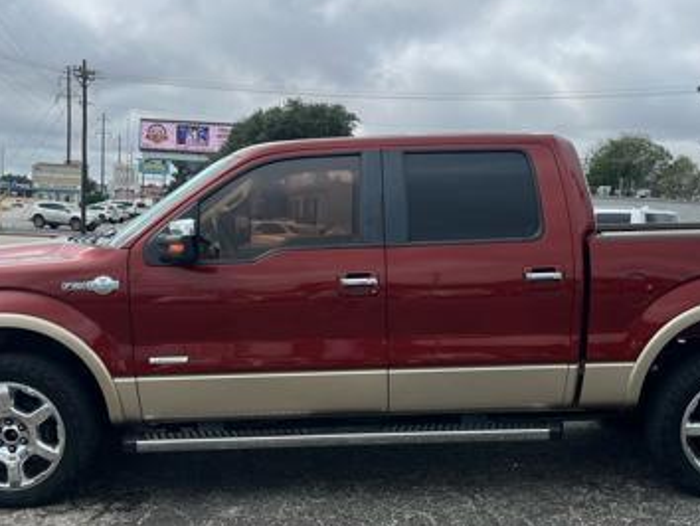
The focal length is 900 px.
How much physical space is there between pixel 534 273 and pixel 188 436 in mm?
1986

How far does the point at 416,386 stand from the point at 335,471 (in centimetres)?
96

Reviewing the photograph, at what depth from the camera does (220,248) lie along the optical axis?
470cm

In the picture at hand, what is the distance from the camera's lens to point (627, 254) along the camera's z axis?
15.3 feet

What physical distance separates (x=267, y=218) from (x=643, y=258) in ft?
6.46

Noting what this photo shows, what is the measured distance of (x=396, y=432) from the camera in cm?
462

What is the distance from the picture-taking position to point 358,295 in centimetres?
460

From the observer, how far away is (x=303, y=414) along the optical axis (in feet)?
15.3

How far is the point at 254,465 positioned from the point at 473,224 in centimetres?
201

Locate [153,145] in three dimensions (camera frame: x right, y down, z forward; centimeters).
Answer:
(-1663, -989, 7831)

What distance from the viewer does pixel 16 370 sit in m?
4.65

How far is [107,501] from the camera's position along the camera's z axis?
4820mm

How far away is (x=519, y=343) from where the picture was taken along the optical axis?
15.3 feet

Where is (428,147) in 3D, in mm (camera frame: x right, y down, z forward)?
(420, -615, 4851)

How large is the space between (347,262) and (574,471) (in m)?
1.94

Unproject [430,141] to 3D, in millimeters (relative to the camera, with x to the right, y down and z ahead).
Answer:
(432, -648, 4865)

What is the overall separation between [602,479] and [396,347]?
1537mm

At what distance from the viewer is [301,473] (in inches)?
207
